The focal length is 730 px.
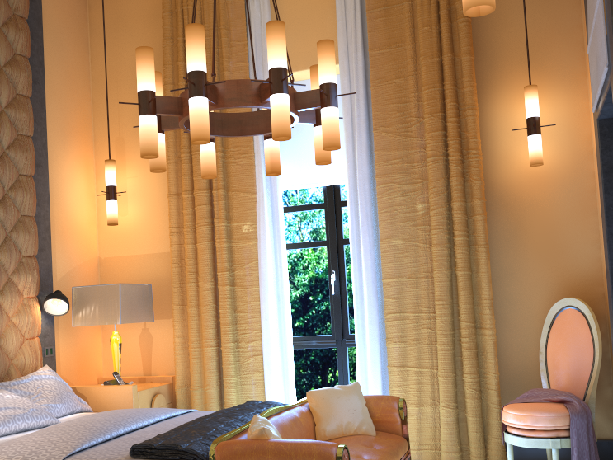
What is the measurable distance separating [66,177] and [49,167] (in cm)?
22

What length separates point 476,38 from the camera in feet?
17.5

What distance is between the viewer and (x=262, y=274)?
550 centimetres

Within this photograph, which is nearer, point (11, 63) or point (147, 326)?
point (11, 63)

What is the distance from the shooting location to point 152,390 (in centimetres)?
542

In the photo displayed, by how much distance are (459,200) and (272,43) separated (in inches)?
86.4

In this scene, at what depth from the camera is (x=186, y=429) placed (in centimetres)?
363

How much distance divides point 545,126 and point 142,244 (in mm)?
3229

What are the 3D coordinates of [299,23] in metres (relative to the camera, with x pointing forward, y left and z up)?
(5.75, 0.05, 1.60)

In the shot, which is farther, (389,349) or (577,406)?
(389,349)

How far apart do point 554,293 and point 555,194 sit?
68cm

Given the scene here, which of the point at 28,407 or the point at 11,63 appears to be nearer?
the point at 28,407

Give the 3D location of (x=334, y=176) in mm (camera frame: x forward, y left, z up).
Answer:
(5797, -219, 416)

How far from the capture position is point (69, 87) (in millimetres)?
5977

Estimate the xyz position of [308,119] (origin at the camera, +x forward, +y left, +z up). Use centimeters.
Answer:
(394, -1, 59)

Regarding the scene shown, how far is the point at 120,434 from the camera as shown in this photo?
12.7 feet

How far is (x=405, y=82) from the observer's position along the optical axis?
17.4 feet

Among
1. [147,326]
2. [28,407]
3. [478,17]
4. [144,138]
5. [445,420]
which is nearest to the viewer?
[144,138]

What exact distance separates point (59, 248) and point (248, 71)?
2.01 metres

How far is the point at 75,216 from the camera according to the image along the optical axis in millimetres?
5875

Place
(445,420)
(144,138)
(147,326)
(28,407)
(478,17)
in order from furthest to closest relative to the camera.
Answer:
(147,326) > (478,17) > (445,420) > (28,407) > (144,138)

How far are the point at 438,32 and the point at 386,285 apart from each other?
5.94ft

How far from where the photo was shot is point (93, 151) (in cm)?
622
